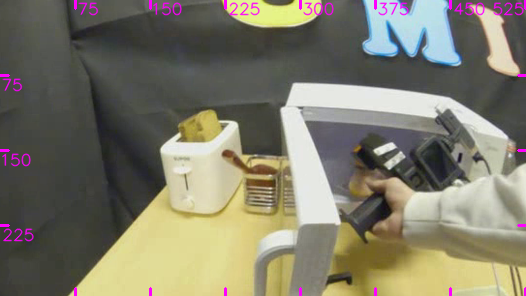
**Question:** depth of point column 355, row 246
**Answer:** 566 mm.

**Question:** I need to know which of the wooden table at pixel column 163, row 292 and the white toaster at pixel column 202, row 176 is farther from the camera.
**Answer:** The white toaster.

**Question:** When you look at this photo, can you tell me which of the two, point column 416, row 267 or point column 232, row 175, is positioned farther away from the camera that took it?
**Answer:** Point column 232, row 175.

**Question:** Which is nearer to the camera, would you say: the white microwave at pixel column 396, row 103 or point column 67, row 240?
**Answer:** The white microwave at pixel column 396, row 103.

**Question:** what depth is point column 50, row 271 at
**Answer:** 714 mm.

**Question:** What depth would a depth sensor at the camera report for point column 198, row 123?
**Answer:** 705 mm.

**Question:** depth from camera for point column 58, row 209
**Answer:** 771 mm.

